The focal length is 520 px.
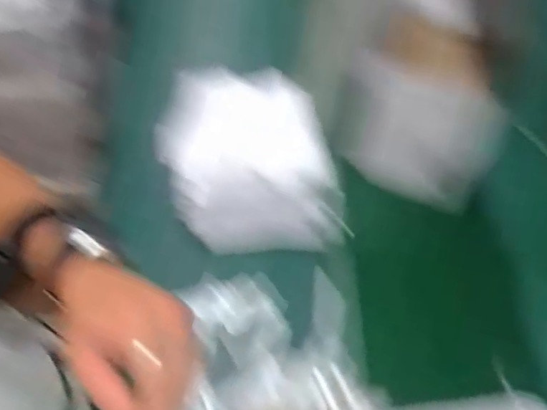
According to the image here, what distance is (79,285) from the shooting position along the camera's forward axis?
35.4cm

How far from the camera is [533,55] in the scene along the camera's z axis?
0.819 meters

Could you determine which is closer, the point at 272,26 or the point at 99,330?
the point at 99,330

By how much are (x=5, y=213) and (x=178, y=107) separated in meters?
0.417

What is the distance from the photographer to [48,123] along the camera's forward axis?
2.871 ft

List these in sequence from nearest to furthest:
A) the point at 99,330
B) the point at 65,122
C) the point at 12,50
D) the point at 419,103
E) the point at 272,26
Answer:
the point at 99,330
the point at 419,103
the point at 12,50
the point at 65,122
the point at 272,26

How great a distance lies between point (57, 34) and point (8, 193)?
462mm

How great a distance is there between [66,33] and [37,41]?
45mm

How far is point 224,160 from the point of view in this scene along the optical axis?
73.4 cm

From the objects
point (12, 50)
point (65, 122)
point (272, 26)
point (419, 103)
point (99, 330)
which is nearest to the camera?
point (99, 330)

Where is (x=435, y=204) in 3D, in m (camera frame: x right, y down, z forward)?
(0.244, -0.001, 0.787)

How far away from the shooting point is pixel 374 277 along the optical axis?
2.585ft

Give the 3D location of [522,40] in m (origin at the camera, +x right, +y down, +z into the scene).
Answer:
(0.382, -0.253, 0.803)

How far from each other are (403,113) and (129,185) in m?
0.434

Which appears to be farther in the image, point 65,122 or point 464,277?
point 65,122

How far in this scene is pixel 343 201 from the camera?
2.590ft

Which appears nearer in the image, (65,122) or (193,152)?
(193,152)

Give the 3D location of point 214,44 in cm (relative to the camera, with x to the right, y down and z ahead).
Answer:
(-14.7, -40.4, 131.1)

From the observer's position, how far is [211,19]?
129.8 cm

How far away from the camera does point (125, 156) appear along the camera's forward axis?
0.834 metres

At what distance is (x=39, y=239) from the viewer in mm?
402

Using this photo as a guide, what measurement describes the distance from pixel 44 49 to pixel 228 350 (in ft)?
1.700

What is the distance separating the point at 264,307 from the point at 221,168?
0.201 m
